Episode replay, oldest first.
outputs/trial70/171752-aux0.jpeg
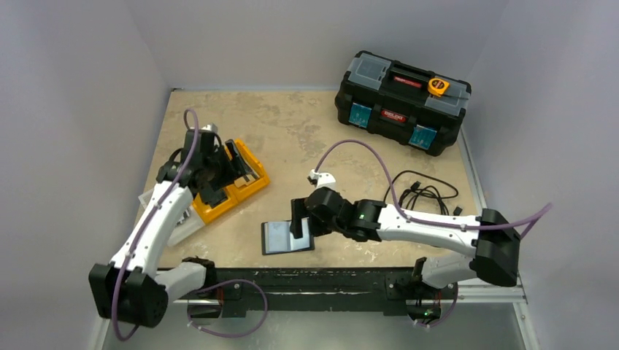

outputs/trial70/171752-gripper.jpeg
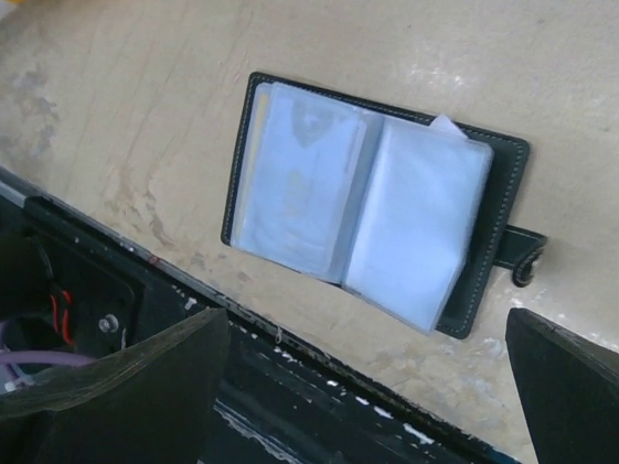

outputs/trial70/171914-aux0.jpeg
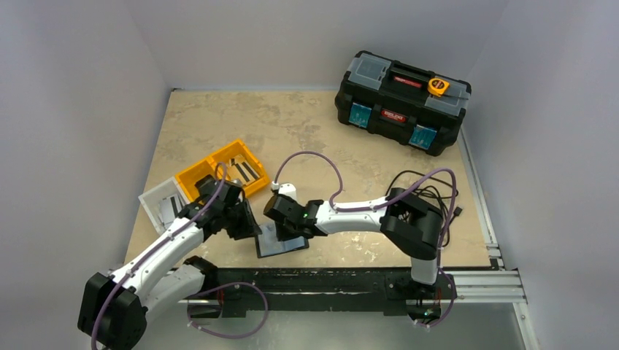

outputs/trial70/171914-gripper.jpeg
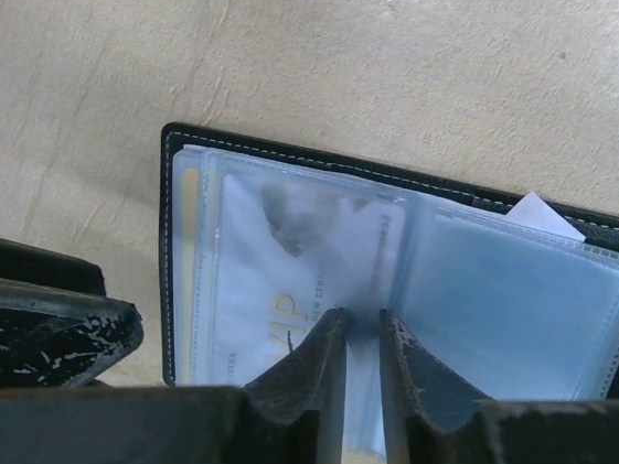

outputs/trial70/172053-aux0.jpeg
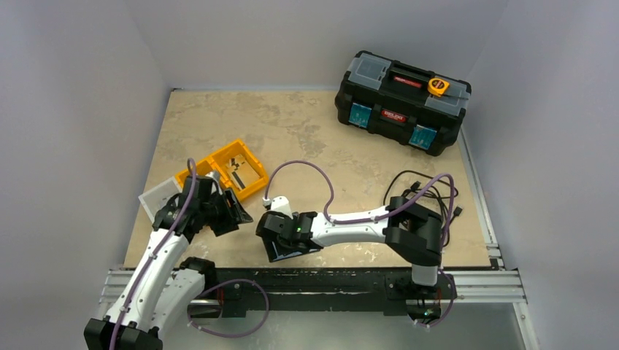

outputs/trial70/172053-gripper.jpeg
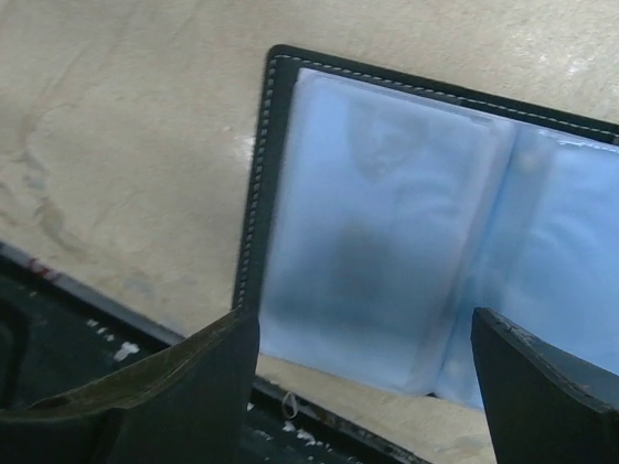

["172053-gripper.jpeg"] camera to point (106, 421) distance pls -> 66 mm
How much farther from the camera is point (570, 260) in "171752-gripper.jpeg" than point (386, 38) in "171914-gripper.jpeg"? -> 82 mm
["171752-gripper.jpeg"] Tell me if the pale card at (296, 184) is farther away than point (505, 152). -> yes
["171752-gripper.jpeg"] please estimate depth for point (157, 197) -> 333 mm
